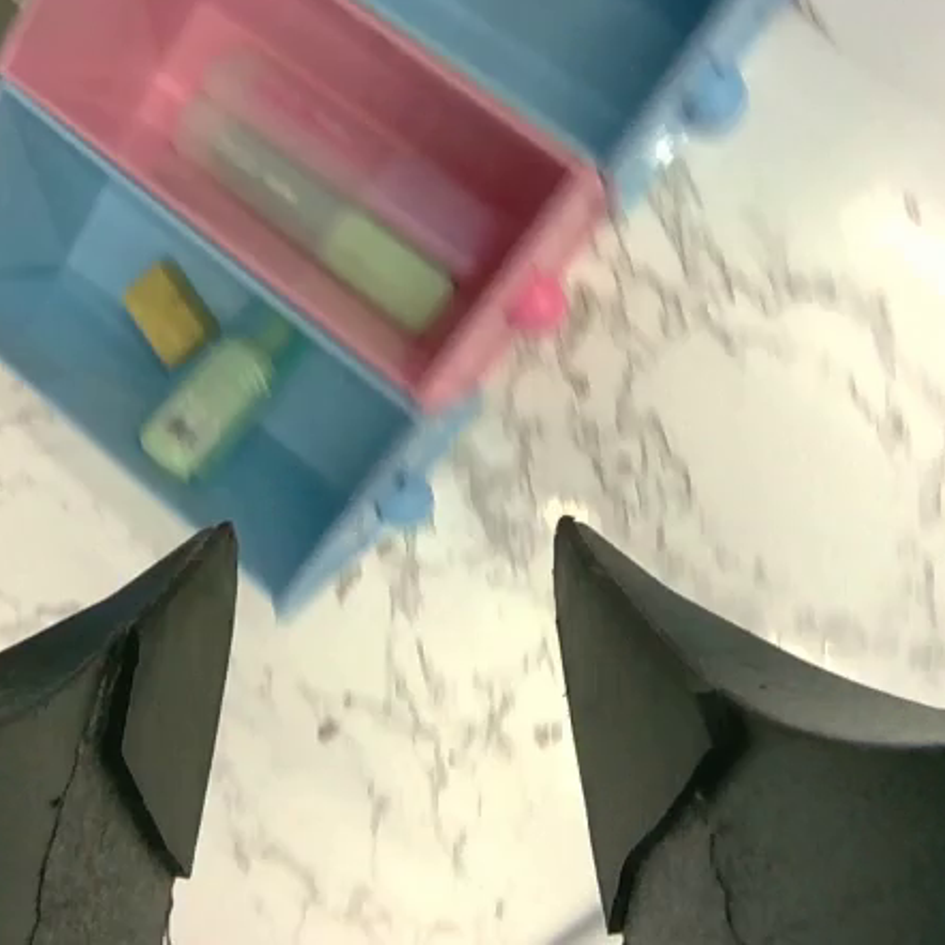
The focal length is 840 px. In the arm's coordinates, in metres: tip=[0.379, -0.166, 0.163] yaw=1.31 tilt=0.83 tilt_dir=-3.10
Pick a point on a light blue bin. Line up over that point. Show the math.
Light blue bin: at (37, 240)
Spot straight below the gripper: (533, 446)
Offset right in the picture ~ -0.177 m
Offset up in the picture ~ 0.074 m
Picture right, in the arm's axes = (cos(yaw), sin(yaw)) = (cos(1.31), sin(1.31)) = (0.258, 0.966)
Picture up, in the arm's axes = (-sin(yaw), cos(yaw)) = (-0.966, 0.258)
Move = offset right * picture right + offset up * picture up = -0.177 * (0.258, 0.966) + 0.074 * (-0.966, 0.258) = (-0.117, -0.152) m
Goal = tip + move = (0.379, -0.166) + (-0.117, -0.152) = (0.262, -0.318) m
Length of the move = sqrt((-0.117)**2 + (-0.152)**2) = 0.192 m
Lined up to begin with (within 0.02 m)? 0.192 >= 0.02, so no
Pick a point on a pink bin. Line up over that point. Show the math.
Pink bin: at (161, 24)
Spot straight below the gripper: (533, 446)
Offset right in the picture ~ -0.127 m
Offset up in the picture ~ 0.146 m
Picture right, in the arm's axes = (cos(yaw), sin(yaw)) = (cos(1.31), sin(1.31)) = (0.258, 0.966)
Picture up, in the arm's axes = (-sin(yaw), cos(yaw)) = (-0.966, 0.258)
Move = offset right * picture right + offset up * picture up = -0.127 * (0.258, 0.966) + 0.146 * (-0.966, 0.258) = (-0.174, -0.085) m
Goal = tip + move = (0.379, -0.166) + (-0.174, -0.085) = (0.205, -0.251) m
Length of the move = sqrt((-0.174)**2 + (-0.085)**2) = 0.194 m
Lined up to begin with (within 0.02 m)? 0.194 >= 0.02, so no
